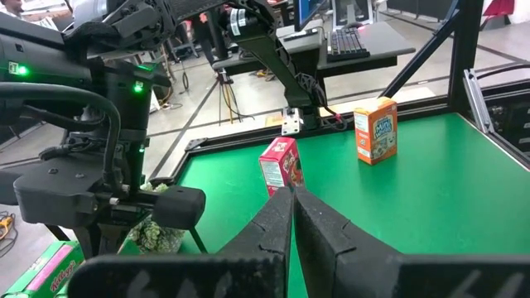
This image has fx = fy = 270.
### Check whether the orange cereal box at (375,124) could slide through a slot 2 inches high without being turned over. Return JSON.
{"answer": false}

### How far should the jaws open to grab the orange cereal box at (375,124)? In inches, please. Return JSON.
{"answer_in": 3.3}

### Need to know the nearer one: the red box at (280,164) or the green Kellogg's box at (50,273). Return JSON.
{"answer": "green Kellogg's box"}

